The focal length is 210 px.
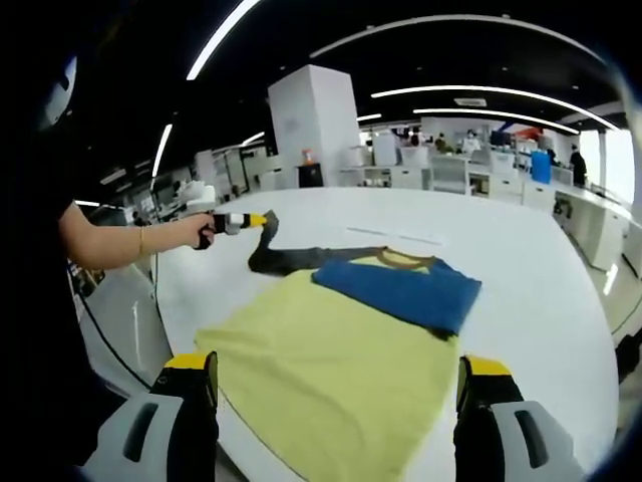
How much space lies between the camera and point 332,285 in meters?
0.39

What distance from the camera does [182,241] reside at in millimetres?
321

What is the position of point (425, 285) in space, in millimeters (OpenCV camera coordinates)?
(159, 47, 339)

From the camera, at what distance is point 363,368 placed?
232 millimetres

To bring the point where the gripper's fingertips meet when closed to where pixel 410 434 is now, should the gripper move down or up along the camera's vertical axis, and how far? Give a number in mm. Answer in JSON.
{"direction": "down", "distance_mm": 117}

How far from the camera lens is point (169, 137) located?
3.21 m

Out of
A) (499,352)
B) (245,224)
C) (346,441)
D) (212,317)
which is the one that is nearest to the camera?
(346,441)

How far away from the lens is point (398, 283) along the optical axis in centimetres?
36.1

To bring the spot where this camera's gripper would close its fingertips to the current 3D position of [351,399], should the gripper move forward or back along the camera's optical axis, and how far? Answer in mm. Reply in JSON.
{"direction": "forward", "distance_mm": 69}

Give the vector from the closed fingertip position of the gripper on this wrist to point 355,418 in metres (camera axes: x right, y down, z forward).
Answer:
(0.012, 0.110, 0.047)

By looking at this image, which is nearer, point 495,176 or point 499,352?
point 499,352

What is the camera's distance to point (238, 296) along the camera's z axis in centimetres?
41.1

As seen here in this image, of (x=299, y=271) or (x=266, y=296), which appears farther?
(x=299, y=271)

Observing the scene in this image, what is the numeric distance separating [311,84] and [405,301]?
10.615 ft

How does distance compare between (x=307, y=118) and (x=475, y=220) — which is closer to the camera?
(x=475, y=220)

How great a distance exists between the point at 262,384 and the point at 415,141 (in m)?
4.91

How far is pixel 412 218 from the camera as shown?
66.3cm

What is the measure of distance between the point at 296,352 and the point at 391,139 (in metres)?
2.60

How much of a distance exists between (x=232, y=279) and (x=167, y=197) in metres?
5.49

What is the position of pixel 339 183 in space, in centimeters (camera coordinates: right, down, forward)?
(10.0, -113.5, 307.5)

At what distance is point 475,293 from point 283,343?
1.040 ft

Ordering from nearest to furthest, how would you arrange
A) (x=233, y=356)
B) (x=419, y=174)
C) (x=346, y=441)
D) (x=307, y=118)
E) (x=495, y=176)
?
1. (x=346, y=441)
2. (x=233, y=356)
3. (x=495, y=176)
4. (x=419, y=174)
5. (x=307, y=118)

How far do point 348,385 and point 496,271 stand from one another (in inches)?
14.10

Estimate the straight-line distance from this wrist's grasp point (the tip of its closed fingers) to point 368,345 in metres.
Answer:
0.15

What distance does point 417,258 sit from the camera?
1.398 ft

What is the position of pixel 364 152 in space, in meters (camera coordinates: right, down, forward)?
(0.420, -1.412, 2.557)

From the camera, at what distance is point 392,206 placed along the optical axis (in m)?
0.81
